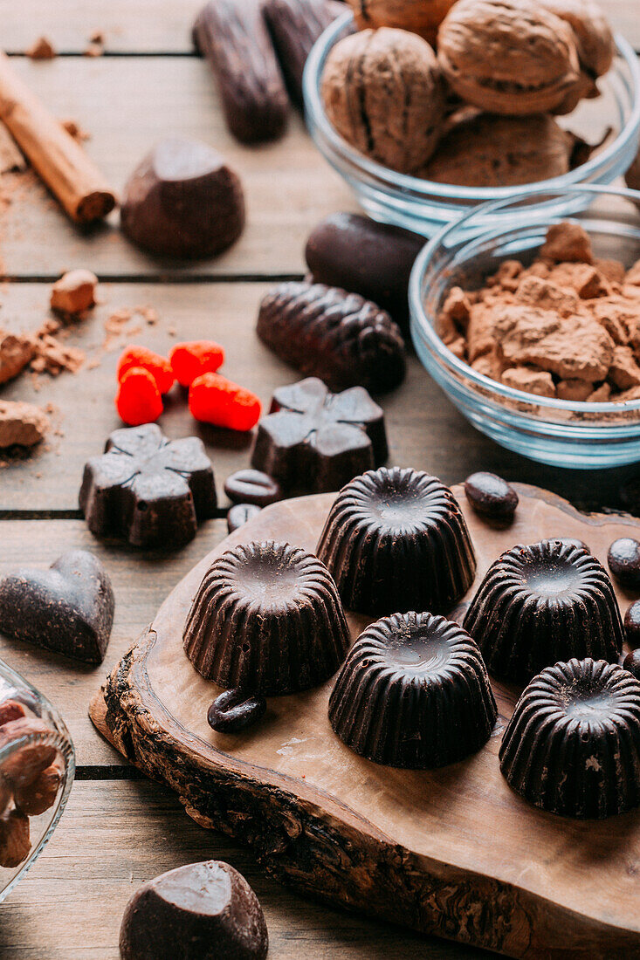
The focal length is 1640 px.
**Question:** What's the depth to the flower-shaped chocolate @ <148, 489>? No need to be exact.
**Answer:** approx. 350 mm

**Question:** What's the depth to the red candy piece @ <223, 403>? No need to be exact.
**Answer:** approx. 375 mm

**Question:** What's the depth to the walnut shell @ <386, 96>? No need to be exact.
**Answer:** approx. 387 mm

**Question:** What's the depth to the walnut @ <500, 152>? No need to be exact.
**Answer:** approx. 394 mm

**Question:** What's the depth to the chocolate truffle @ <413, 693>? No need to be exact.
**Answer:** approx. 292 mm

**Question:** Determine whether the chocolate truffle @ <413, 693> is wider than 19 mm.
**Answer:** yes

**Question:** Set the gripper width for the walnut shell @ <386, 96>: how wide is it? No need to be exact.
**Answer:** approx. 29 mm

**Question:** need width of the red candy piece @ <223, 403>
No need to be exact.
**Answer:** approx. 11 mm

